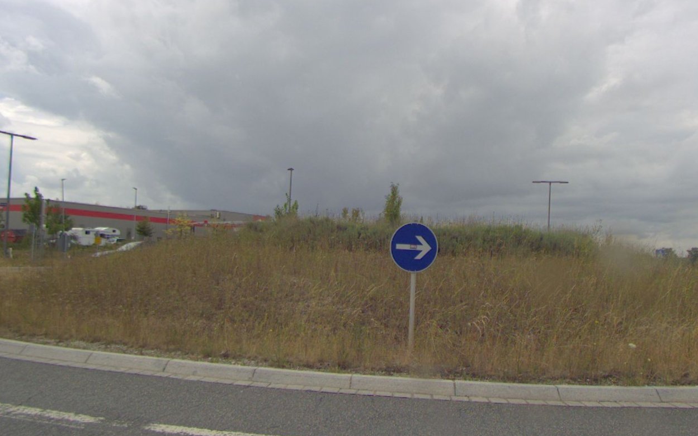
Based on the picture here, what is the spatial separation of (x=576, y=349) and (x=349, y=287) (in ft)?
13.1

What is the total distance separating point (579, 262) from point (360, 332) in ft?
22.8

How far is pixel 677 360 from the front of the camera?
631 cm

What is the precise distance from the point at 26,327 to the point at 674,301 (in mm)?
9936

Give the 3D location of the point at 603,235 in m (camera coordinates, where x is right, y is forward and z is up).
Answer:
(6.72, 14.39, -0.45)

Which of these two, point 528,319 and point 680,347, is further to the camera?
point 528,319

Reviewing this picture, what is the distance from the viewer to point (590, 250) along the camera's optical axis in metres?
13.7

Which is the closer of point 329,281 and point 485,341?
point 485,341

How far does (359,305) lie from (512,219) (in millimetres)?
6816

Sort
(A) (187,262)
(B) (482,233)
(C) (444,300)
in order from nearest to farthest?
(C) (444,300) → (A) (187,262) → (B) (482,233)

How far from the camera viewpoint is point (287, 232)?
14065 millimetres

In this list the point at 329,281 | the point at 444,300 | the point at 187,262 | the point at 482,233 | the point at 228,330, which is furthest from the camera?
the point at 482,233

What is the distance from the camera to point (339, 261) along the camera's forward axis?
36.0 feet

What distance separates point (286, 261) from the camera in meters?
11.6

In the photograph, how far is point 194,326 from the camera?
7.30 metres

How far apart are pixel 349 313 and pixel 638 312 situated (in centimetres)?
461

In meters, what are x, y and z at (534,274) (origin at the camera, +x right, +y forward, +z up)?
(3.52, 10.34, -1.03)

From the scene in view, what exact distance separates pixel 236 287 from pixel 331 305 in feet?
7.24

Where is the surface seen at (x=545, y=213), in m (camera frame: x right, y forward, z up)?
(14.67, 40.81, 0.31)

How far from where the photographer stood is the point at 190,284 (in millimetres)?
10445

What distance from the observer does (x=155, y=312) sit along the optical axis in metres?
8.42

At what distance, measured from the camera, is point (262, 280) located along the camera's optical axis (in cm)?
984
